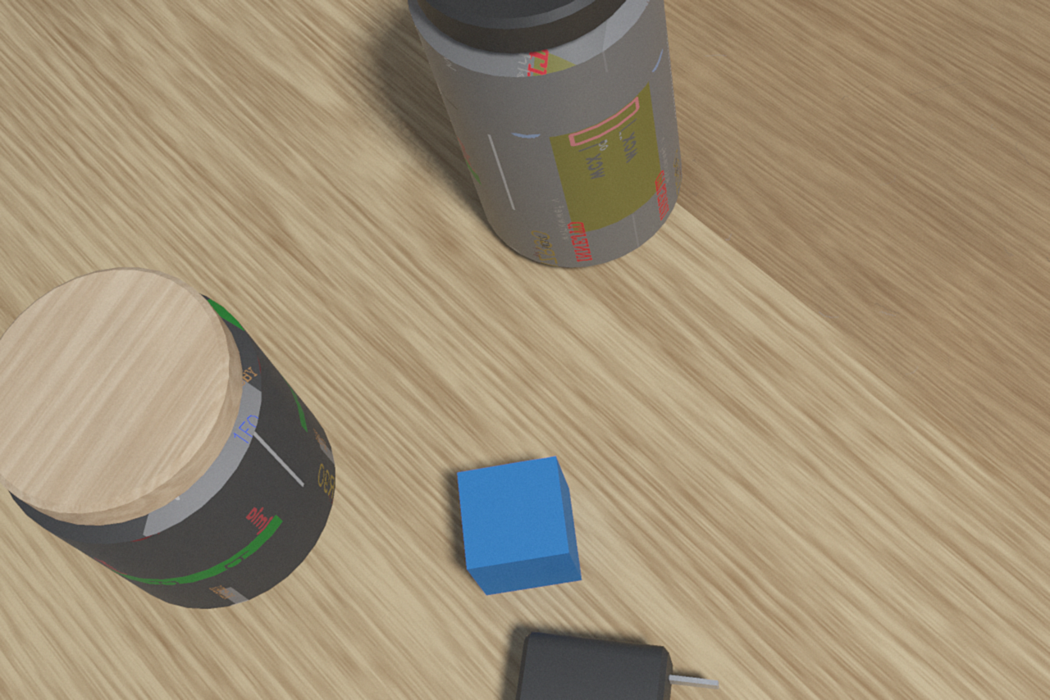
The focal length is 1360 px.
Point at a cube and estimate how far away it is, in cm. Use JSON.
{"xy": [518, 526], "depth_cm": 42.7}
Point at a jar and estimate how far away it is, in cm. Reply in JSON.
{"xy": [160, 438], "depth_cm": 38.0}
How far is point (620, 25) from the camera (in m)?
0.388
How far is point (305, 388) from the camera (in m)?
0.496
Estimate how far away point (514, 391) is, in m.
0.482
